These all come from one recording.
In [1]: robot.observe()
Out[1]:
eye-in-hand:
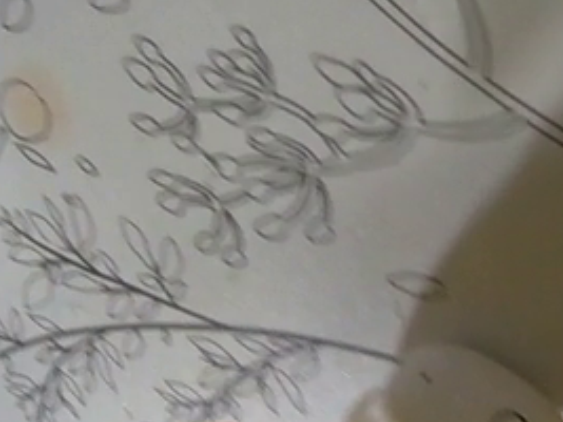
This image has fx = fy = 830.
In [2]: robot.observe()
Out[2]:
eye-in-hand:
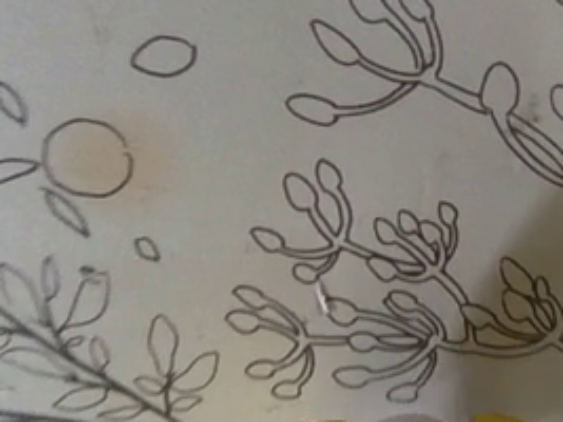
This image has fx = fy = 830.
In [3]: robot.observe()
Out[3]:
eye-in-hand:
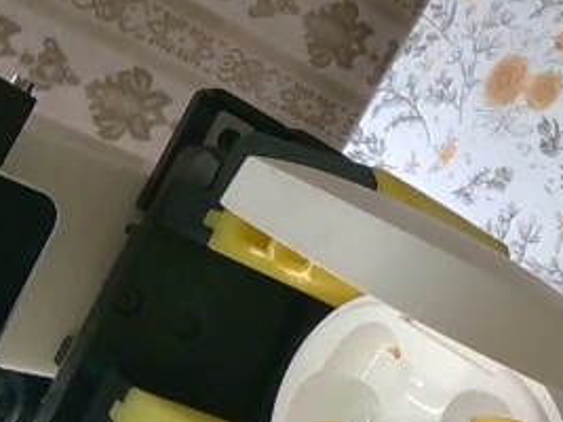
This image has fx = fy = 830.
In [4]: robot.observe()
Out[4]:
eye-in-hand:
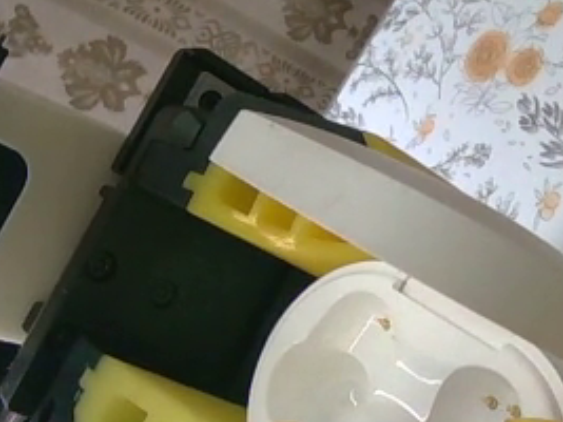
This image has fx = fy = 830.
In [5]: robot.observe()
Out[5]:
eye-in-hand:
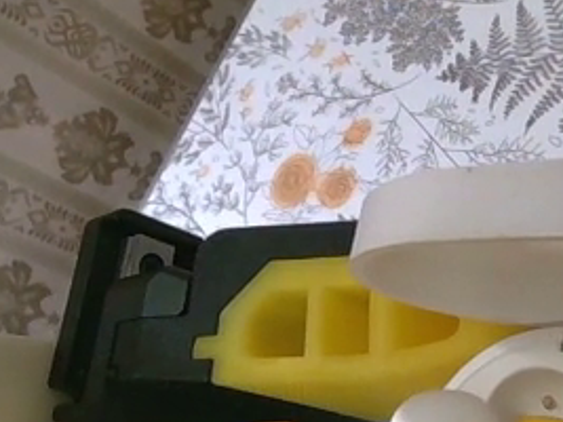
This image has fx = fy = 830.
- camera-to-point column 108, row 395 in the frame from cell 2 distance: 10.1 cm.
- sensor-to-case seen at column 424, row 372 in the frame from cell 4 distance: 11.1 cm.
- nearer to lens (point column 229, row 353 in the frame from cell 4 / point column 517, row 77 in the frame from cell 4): Point column 229, row 353 in the frame from cell 4.
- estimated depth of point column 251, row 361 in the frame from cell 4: 18.5 cm.
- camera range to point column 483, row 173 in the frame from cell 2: 8.9 cm.
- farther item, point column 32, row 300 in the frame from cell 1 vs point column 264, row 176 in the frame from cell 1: Point column 32, row 300 in the frame from cell 1.
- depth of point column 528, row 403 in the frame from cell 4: 9.9 cm.
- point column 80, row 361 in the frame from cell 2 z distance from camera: 10.0 cm.
